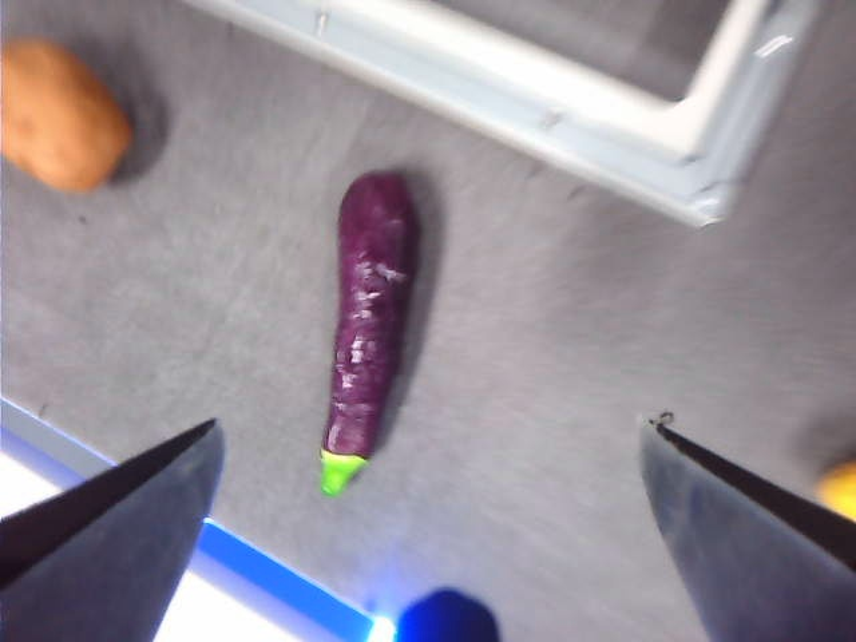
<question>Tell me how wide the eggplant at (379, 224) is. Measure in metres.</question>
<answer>About 0.03 metres</answer>
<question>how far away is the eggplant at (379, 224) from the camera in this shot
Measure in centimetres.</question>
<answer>About 30 centimetres</answer>
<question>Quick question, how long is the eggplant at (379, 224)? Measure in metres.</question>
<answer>About 0.15 metres</answer>
